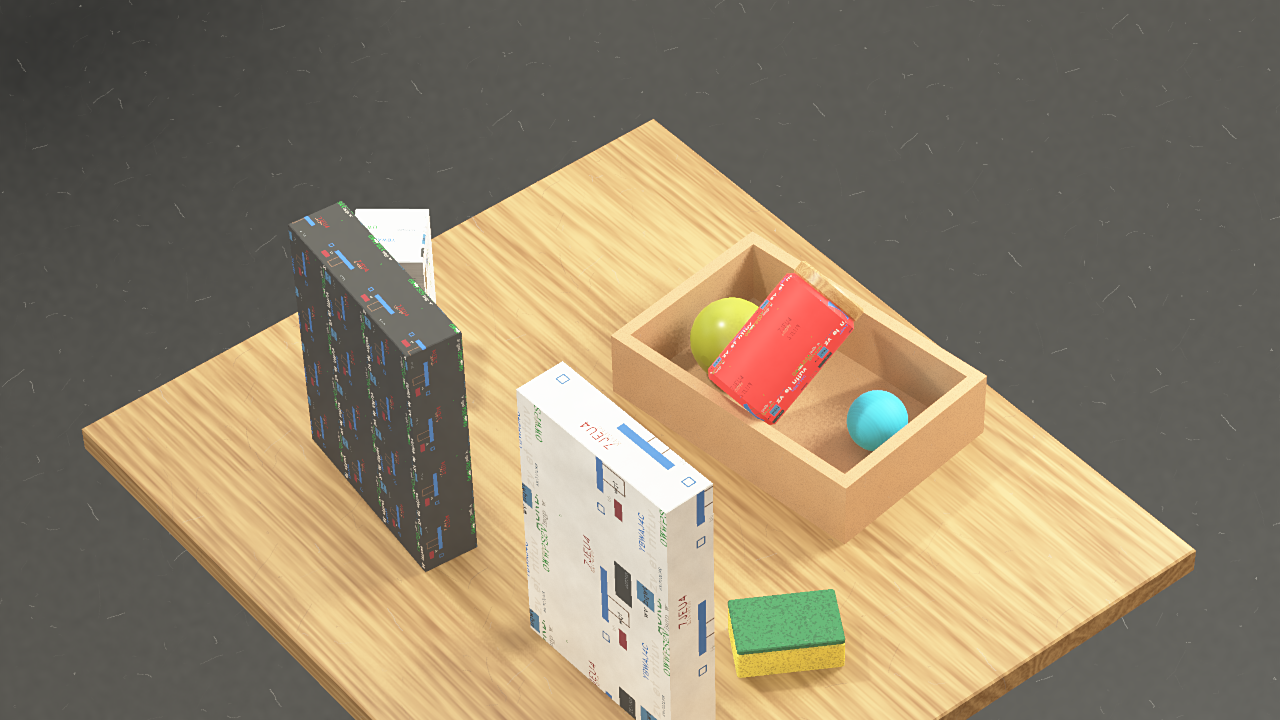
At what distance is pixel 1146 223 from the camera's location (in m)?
4.93

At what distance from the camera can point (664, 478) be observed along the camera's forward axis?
3.27m

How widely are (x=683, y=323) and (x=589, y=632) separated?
43.5cm

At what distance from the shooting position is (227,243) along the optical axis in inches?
194.40

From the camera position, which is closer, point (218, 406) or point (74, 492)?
point (218, 406)

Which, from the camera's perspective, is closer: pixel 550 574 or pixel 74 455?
pixel 550 574

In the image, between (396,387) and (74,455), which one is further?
(74,455)

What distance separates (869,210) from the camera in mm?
4957

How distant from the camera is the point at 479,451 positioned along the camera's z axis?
3730mm

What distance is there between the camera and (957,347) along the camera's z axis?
4775 mm

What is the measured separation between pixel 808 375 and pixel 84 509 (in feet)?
4.16

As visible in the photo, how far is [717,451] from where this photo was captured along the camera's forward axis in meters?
3.71

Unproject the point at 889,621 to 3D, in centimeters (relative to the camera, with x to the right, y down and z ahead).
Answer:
(22.8, 23.9, 356.4)

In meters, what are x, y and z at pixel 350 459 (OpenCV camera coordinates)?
(-0.272, 0.094, 3.672)

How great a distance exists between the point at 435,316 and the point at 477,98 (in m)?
1.70

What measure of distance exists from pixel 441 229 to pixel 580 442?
1.67 meters

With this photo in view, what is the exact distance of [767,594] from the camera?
359.1cm
